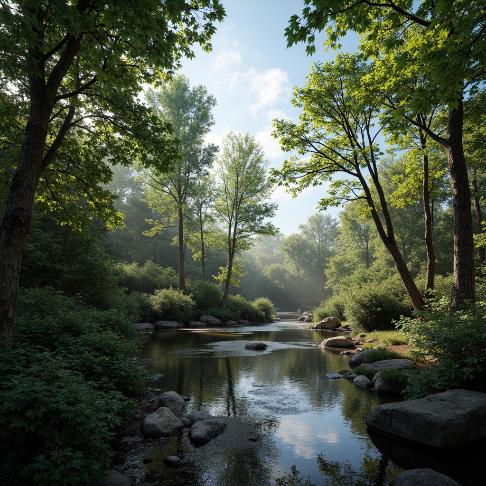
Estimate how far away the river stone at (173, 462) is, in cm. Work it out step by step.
Opposite edges: (163, 461), (181, 461)
Actual size ≈ 27.0 cm
Size in the image = 181 − 163 = 18 px
Focal length ≈ 290 px
Depth = focal length × actual size ÷ size in the image = 290 × 27.0 ÷ 18 = 435.0 cm
